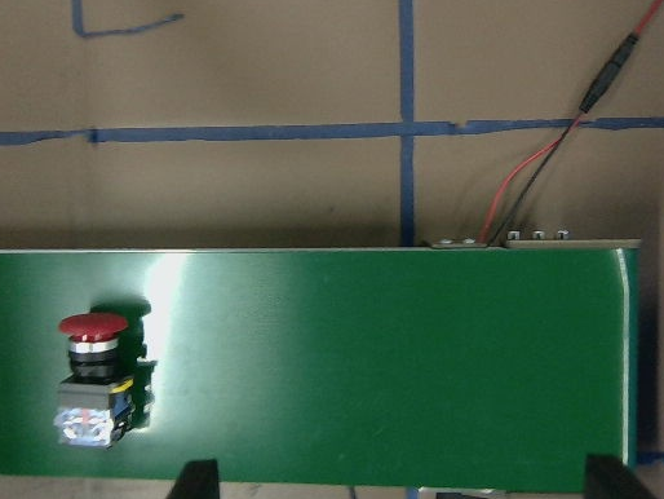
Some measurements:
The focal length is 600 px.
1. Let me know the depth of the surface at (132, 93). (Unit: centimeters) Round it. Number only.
45
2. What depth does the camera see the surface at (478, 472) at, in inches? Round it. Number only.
14
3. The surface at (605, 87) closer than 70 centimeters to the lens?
yes
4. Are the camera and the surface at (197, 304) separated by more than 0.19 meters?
yes
